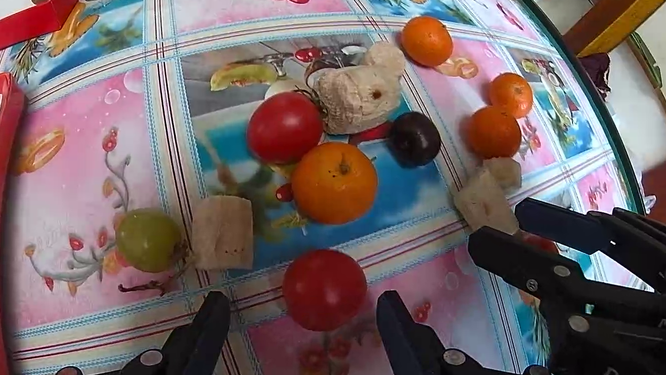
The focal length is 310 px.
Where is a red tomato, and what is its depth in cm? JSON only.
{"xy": [324, 289], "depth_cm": 10.7}
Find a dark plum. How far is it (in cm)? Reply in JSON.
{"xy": [415, 139], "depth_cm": 14.1}
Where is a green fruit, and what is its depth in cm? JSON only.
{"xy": [148, 240], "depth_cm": 10.5}
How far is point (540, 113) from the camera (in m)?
0.208
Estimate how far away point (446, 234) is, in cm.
15.3
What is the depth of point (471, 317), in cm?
14.2
